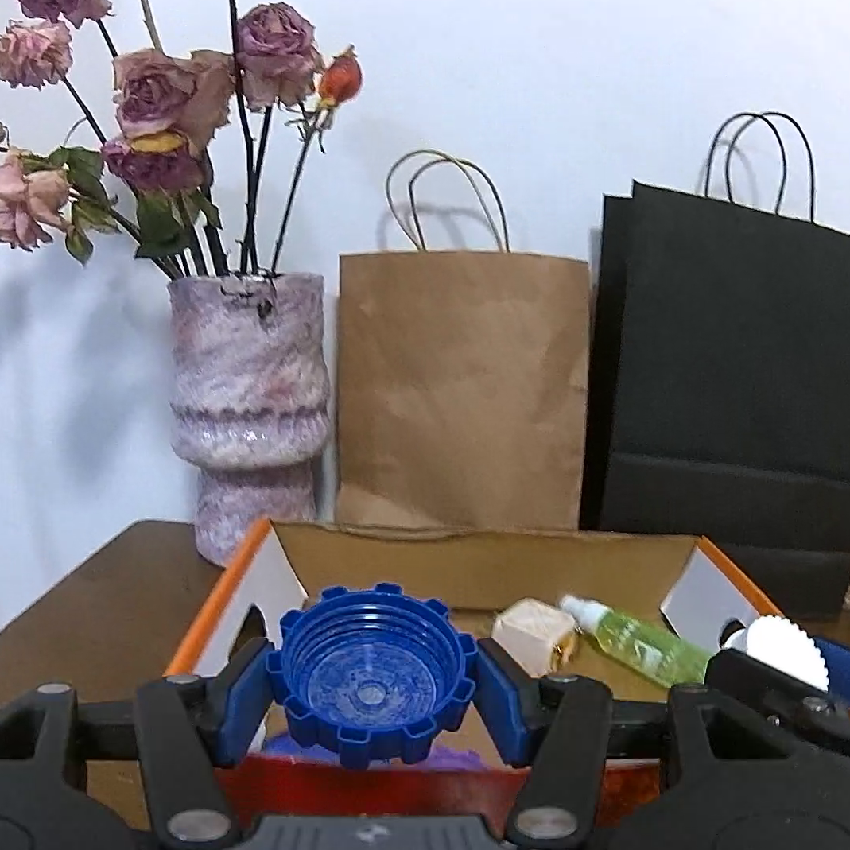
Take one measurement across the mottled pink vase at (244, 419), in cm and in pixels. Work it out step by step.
Physical span ~ 12.2 cm
Opposite edges: (175, 421), (328, 417)
Span in pixels = sqrt((328 - 175)**2 + (421 - 417)**2) = 153 px
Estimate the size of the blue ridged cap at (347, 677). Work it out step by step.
Physical span ~ 5.0 cm
Opposite edges: (270, 684), (475, 667)
Span in pixels = sqrt((475 - 270)**2 + (684 - 667)**2) = 206 px
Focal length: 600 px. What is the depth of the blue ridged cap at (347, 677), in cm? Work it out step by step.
Distance from the camera = focal length * physical span / span in pixels = 600 * 5.0 / 206 = 14.6 cm
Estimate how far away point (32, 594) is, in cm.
70.1
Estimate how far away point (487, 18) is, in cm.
38.9
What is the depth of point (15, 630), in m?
0.378
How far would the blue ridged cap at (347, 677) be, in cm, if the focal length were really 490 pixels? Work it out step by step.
Distance from the camera = focal length * physical span / span in pixels = 490 * 5.0 / 206 = 11.9 cm
